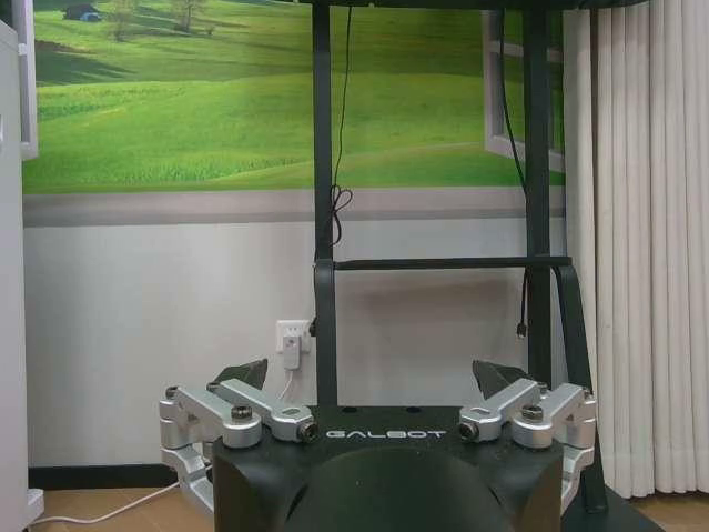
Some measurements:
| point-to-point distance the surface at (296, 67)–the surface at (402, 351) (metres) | 0.800 |
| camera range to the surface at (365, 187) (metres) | 1.148 |
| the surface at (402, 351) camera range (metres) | 1.158 |
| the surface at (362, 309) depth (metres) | 1.152 |
